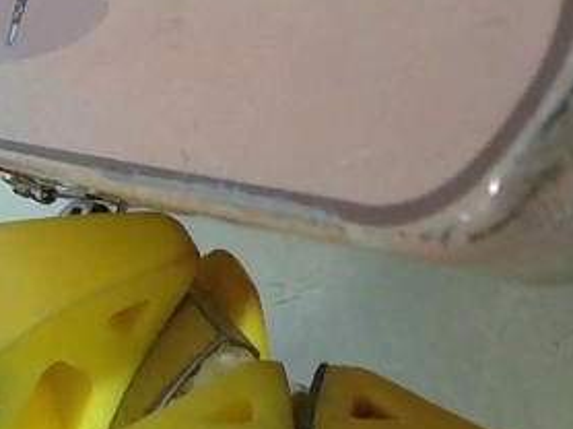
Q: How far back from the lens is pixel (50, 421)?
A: 12 centimeters, roughly.
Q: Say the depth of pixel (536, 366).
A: Estimated at 15 centimeters.
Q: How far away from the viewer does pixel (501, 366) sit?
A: Maybe 15 centimeters.
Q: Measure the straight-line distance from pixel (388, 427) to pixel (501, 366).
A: Close to 8 centimeters.
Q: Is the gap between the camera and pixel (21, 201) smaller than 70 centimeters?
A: Yep
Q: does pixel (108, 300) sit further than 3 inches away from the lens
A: Yep
